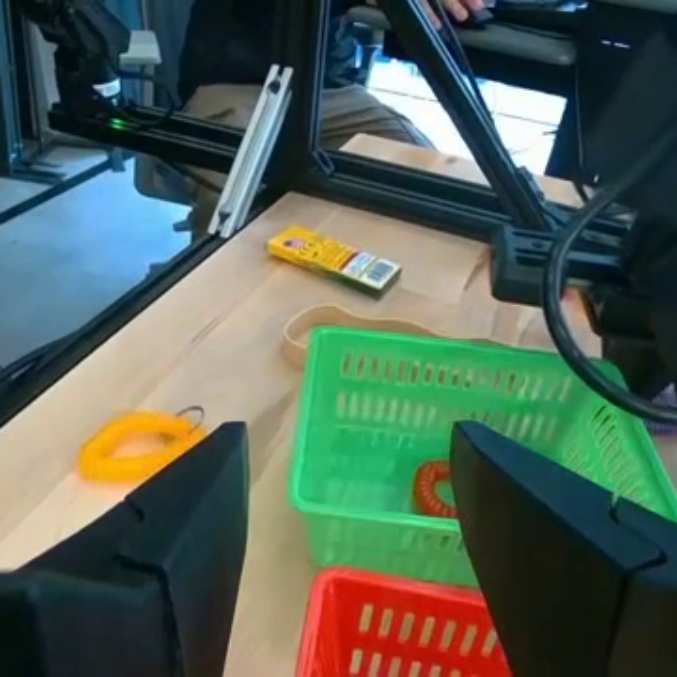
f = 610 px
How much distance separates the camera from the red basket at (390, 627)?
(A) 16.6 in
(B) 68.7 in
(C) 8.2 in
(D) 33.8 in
(C)
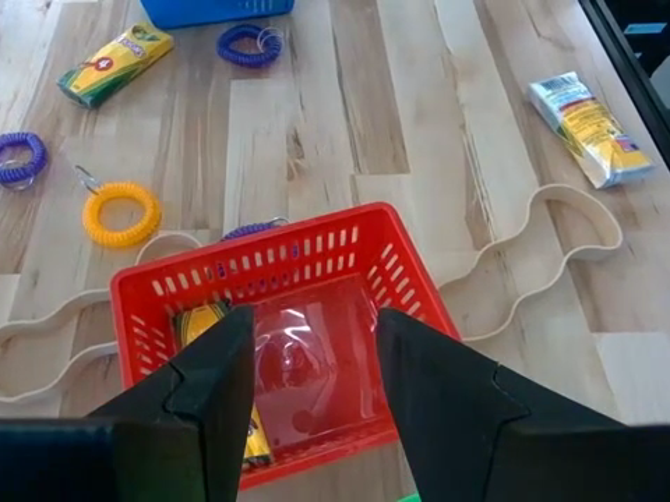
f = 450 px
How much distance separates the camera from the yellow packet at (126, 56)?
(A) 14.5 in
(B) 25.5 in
(A)
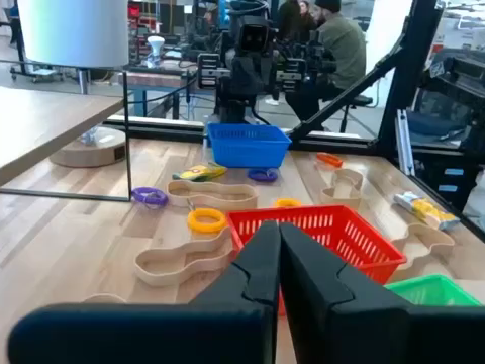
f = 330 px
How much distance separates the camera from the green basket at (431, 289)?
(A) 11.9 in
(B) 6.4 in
(A)
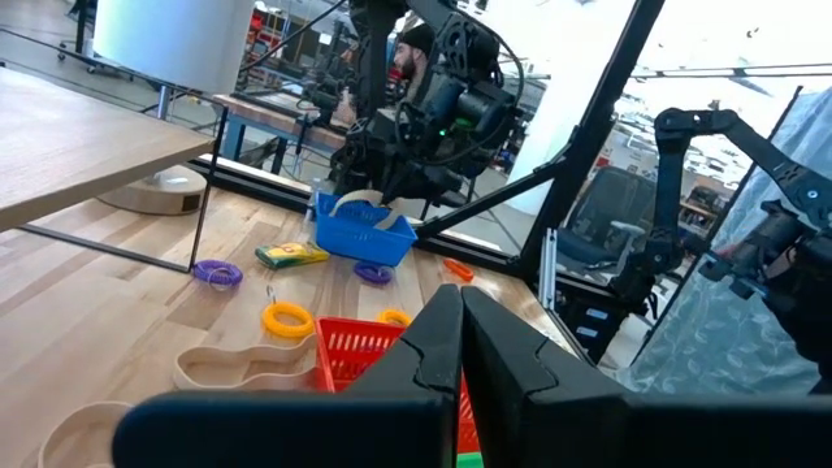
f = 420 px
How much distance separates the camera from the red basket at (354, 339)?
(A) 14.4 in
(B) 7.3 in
(A)
